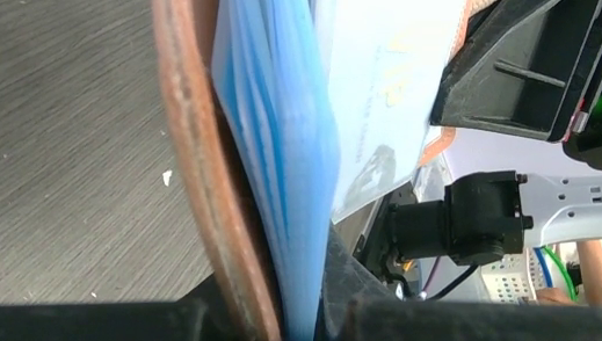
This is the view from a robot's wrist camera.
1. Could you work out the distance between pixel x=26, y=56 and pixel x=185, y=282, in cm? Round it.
~15 centimetres
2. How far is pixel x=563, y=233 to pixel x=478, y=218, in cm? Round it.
~8 centimetres
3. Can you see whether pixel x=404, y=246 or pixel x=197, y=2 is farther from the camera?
Pixel x=404, y=246
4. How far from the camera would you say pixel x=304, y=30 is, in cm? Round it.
~8 centimetres
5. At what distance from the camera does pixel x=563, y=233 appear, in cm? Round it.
~48 centimetres
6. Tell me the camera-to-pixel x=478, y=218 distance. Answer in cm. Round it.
~50 centimetres
